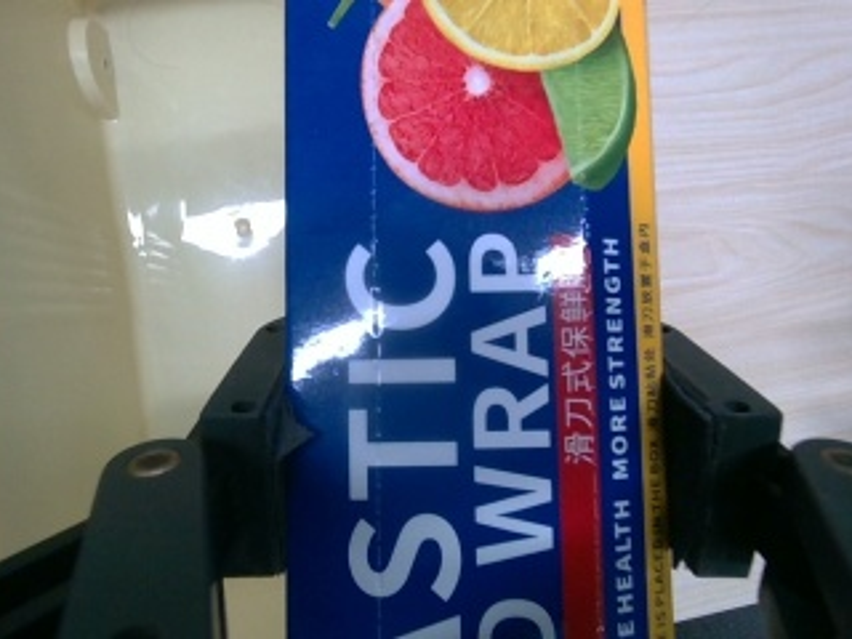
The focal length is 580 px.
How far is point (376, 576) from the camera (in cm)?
7.8
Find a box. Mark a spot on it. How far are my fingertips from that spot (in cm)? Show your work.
Where the fingertips would meet: at (454, 358), depth: about 11.4 cm
Box: at (480, 509), depth: about 7.9 cm
Forward = object depth - fingertip depth = 7.9 - 11.4 = -3.5 cm
Right of the fingertips: about 0.1 cm
Down from the fingertips: about 1.8 cm
Straight-line distance = sqrt(forward^2 + right^2 + down^2) = sqrt((-3.5)^2 + 0.1^2 + 1.8^2) = 3.9 cm
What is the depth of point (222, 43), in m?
0.337
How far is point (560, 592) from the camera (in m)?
0.078
